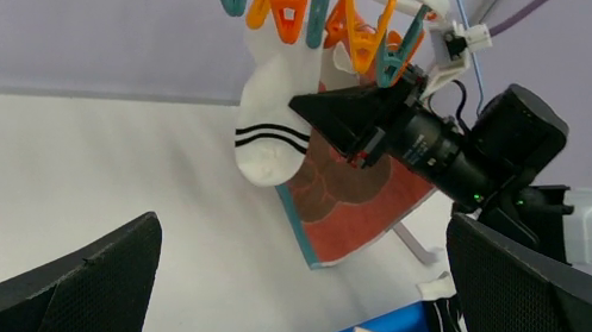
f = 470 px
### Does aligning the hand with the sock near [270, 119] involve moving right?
No

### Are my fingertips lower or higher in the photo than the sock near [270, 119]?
The fingertips are lower in the photo.

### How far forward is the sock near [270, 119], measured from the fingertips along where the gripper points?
The sock near [270, 119] is 26.4 centimeters ahead.

